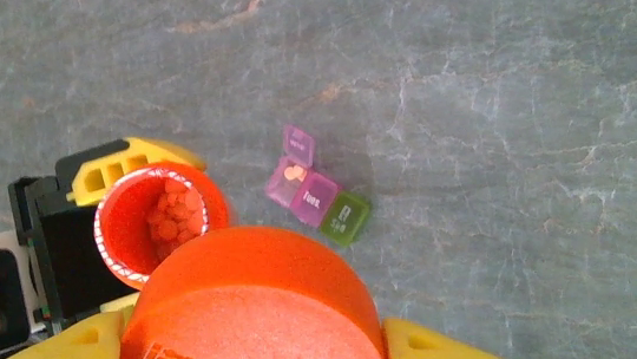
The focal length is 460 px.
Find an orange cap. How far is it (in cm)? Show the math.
Location: (253, 348)
Opposite edges: (122, 341), (382, 341)
Apparent span = 382 - 122 = 260 px
Physical span ≈ 4.3 cm
Depth = focal length · physical span / apparent span = 460 · 4.3 / 260 = 7.6 cm
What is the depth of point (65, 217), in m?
0.24
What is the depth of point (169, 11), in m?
0.47
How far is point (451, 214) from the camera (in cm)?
35.4
